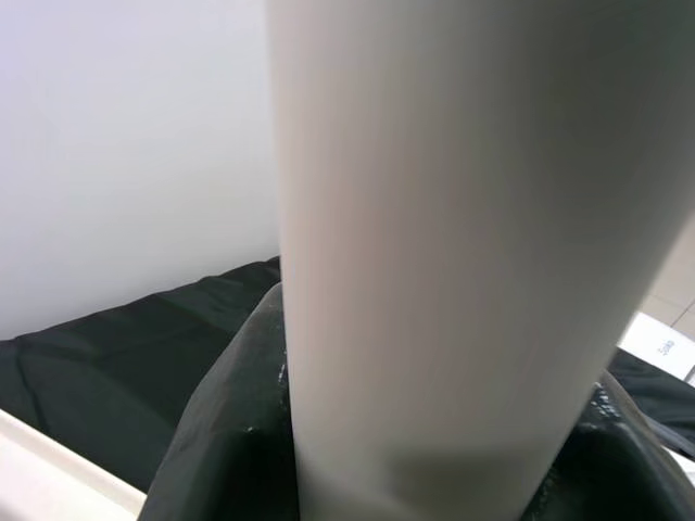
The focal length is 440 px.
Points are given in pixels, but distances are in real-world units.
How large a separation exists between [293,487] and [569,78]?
6.0 centimetres

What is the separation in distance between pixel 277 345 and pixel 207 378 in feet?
0.04

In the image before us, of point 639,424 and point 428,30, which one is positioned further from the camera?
point 639,424

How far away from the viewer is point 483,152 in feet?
0.14

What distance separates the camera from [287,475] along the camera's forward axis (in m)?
0.06

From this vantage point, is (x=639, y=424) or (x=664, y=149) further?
(x=639, y=424)

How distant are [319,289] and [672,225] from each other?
1.63 inches

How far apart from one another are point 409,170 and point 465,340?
0.02m

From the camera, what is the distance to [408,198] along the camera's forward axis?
48 millimetres

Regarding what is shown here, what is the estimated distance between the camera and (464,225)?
0.156ft

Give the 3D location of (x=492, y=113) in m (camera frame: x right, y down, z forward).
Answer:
(0.014, -0.013, 0.042)

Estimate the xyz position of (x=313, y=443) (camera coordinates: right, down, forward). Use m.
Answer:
(-0.005, 0.025, 0.059)

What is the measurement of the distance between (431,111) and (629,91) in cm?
1.8

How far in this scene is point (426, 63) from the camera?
0.137 feet

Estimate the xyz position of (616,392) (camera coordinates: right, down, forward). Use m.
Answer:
(0.042, 0.021, 0.069)

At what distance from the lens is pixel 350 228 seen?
0.05m

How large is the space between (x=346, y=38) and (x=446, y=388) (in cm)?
4.3

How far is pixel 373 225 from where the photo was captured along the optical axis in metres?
0.05

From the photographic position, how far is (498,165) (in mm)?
44

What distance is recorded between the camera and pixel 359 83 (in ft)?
0.15
